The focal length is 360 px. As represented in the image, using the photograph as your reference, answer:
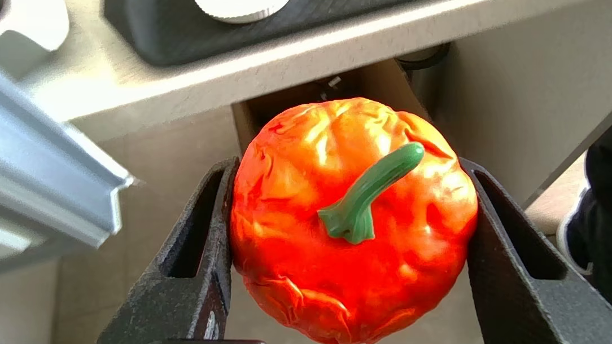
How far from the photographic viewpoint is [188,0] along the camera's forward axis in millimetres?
409

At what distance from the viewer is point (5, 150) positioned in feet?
0.898

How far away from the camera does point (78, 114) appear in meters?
0.352

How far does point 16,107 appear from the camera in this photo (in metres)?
0.282

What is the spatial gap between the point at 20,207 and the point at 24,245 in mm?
56

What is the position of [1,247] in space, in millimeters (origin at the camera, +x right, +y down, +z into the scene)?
(-254, 63, 309)

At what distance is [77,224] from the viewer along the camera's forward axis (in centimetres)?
33.3

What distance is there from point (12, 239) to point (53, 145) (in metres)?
0.087

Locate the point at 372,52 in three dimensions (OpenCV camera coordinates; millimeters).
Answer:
(64, -115, 352)

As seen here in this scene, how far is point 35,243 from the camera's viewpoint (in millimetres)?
328

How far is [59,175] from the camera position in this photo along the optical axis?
12.55 inches

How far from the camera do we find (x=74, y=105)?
1.173 ft

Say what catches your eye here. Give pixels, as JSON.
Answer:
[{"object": "pale counter", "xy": [293, 49]}, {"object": "orange-red pumpkin", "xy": [350, 219]}]
